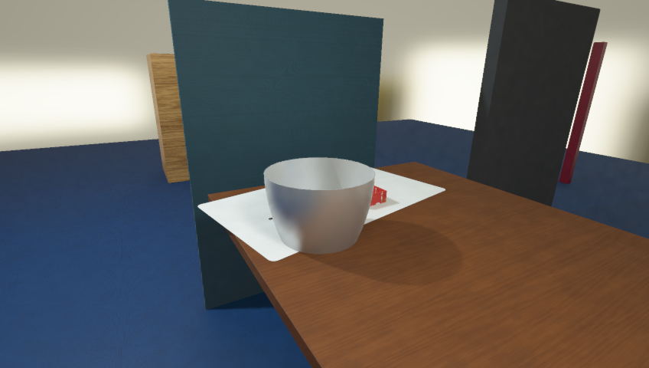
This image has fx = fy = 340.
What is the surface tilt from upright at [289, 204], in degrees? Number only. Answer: 6
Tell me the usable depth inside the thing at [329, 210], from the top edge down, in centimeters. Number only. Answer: 14.3
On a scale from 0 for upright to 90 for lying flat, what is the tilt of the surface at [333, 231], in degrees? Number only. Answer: 14
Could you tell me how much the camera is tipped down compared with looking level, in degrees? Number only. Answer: 19
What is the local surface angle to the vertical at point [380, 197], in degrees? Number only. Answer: 0
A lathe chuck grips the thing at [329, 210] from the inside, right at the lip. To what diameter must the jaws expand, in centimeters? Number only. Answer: 23.3
